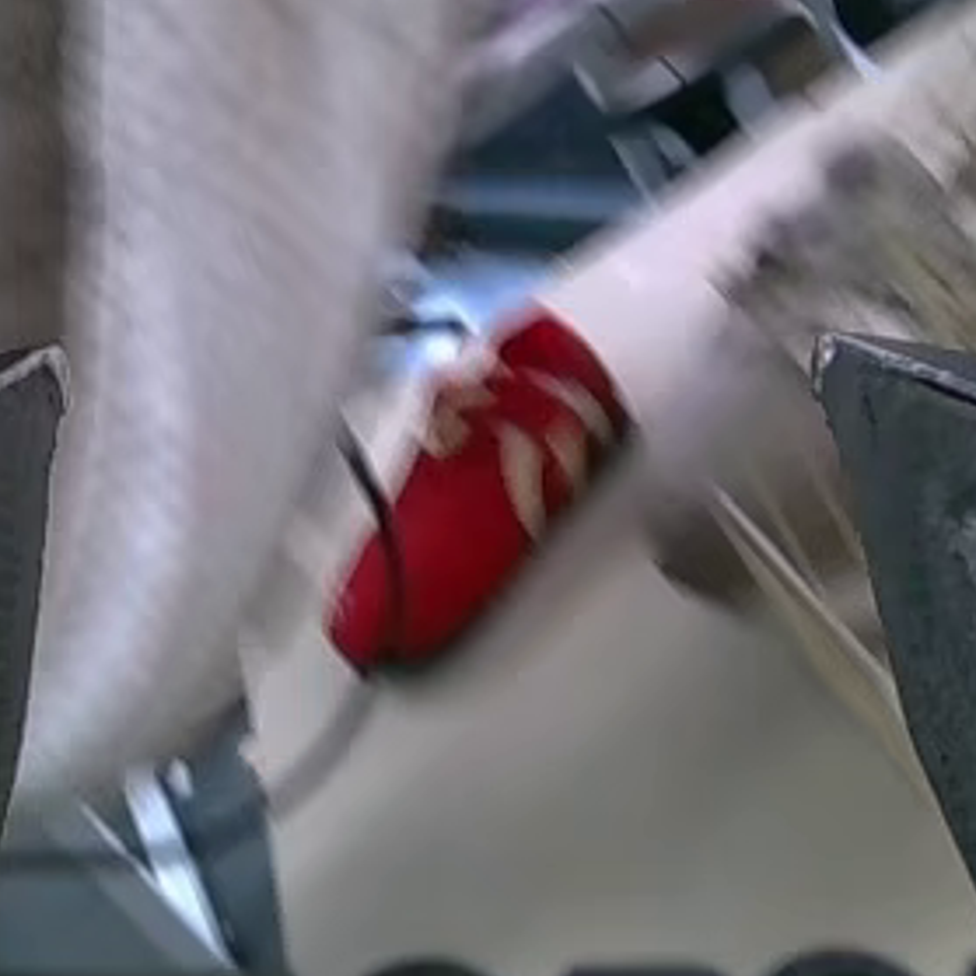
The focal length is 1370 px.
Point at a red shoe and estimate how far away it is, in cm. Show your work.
Position in the image: (526, 425)
Opposite edges: (340, 653), (586, 345)
Size in pixels = √((586 - 340)² + (653 - 345)²) = 394 px
Physical size ≈ 16.0 cm
Depth = focal length · physical size / size in pixels = 1370 · 16.0 / 394 = 55.6 cm
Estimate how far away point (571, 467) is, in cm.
54.3
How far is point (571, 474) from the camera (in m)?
0.54
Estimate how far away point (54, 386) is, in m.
0.11
